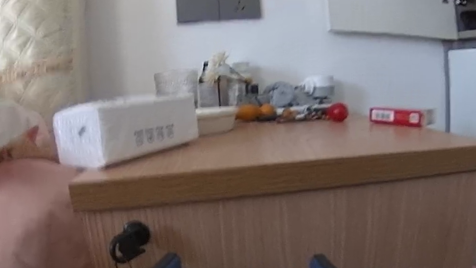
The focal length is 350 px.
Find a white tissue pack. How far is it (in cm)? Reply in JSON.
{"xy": [129, 132], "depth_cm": 31.4}
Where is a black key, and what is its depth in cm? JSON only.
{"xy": [129, 241], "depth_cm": 26.2}
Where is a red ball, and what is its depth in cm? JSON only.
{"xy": [339, 112], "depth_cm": 51.5}
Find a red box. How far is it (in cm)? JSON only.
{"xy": [402, 116], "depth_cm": 44.4}
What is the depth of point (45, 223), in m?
0.353
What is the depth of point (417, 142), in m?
0.324
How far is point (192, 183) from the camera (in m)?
0.269
